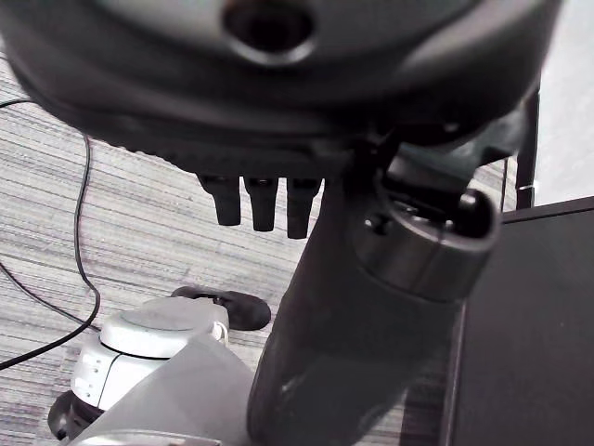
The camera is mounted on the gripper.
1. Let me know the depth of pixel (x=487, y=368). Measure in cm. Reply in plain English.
Roughly 42 centimeters.
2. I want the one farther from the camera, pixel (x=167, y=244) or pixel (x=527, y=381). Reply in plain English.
It's pixel (x=167, y=244).
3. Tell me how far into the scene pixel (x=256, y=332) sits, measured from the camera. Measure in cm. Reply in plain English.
Approximately 57 centimeters.
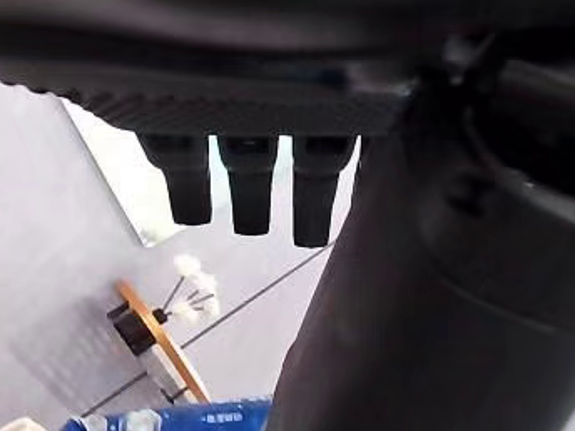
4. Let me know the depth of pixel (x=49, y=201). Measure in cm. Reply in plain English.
Roughly 66 centimeters.
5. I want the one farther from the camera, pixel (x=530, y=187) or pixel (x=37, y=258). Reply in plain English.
It's pixel (x=37, y=258).
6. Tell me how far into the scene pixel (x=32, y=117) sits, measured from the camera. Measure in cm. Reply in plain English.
Approximately 63 centimeters.
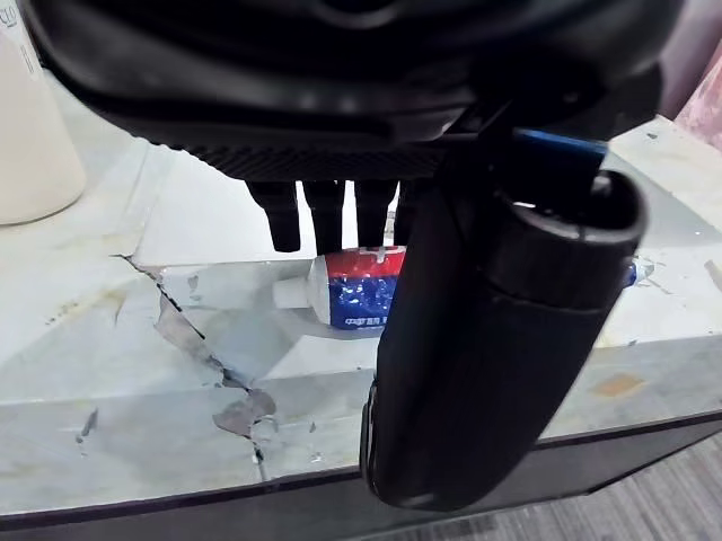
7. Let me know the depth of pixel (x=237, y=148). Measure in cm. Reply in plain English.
Roughly 7 centimeters.
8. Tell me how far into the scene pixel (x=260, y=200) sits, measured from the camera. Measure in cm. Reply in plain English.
Approximately 12 centimeters.
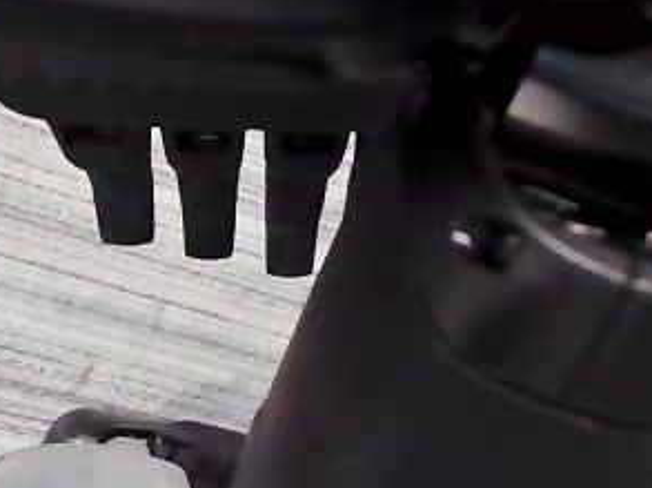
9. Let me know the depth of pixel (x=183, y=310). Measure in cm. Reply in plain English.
Roughly 61 centimeters.
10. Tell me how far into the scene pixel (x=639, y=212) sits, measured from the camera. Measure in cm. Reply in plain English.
Approximately 6 centimeters.
